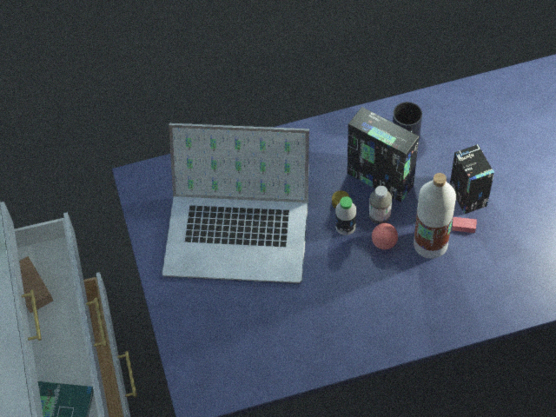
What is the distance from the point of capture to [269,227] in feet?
10.297

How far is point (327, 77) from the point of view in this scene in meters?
4.392

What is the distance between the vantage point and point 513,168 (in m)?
3.218

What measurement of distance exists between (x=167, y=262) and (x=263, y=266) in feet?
0.813

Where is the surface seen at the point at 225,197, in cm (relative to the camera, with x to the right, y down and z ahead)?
(-13.9, -2.9, 318.6)

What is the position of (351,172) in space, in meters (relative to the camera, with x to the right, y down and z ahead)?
(0.195, -0.096, 3.211)

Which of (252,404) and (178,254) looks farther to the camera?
(178,254)

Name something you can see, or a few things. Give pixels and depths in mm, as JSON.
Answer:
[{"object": "ball", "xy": [384, 236], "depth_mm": 3052}, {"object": "box", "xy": [471, 178], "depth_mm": 3014}]

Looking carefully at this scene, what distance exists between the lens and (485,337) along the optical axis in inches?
116.75

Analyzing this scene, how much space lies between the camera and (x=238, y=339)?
9.805ft

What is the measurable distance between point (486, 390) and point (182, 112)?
1469 mm

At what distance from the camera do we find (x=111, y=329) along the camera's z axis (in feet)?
12.437

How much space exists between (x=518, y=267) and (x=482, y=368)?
0.797 m

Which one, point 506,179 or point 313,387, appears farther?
point 506,179

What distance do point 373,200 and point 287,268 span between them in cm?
27.9

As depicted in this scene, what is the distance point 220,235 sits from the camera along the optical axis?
313.0 cm

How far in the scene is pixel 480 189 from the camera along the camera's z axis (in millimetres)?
3070
